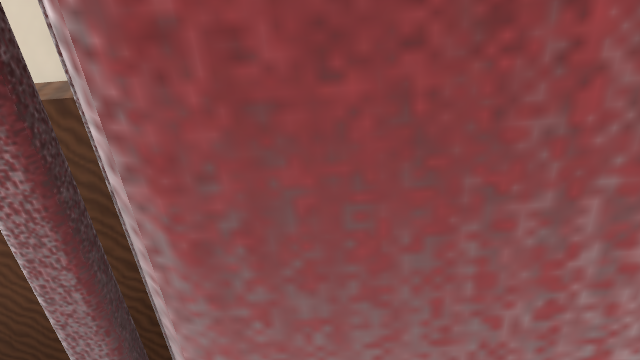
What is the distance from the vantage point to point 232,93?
0.294 m

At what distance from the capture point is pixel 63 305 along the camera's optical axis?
0.589 meters

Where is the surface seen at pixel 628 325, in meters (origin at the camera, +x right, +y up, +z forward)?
(0.236, -0.111, 0.394)

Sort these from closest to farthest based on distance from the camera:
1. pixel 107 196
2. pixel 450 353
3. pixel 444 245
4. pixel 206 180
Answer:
pixel 206 180 < pixel 444 245 < pixel 450 353 < pixel 107 196

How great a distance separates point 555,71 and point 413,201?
0.113 metres

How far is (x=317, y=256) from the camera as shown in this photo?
360 mm

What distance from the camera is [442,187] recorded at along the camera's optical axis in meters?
0.327

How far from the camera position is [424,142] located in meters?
0.310

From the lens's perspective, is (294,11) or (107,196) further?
(107,196)

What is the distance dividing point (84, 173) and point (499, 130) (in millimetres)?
1025

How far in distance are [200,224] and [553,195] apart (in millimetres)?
231

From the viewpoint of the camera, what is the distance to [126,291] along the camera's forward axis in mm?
1316

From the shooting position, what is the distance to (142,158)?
1.047ft

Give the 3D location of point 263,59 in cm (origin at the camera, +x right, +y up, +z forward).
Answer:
(-3.1, 6.6, 28.3)

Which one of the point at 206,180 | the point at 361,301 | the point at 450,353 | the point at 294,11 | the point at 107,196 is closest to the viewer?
the point at 294,11

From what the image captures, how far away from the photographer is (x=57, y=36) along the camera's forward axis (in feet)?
0.984

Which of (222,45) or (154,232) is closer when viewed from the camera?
(222,45)

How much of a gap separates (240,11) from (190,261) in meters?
0.181

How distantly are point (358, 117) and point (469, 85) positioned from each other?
65mm

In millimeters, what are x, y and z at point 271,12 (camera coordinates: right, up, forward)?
(-25, 87, 269)

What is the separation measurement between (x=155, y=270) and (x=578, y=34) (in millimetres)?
312

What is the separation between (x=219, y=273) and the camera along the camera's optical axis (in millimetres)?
370
